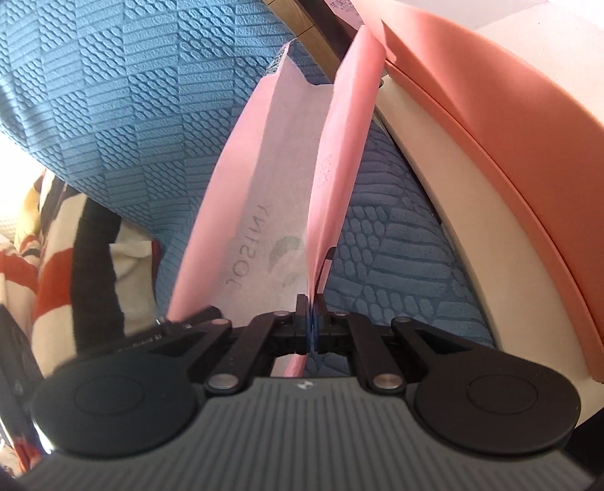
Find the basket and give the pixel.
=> not in frame
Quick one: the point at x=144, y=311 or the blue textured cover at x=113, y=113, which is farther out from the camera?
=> the point at x=144, y=311
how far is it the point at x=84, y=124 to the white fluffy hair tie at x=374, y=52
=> no white fluffy hair tie in this image
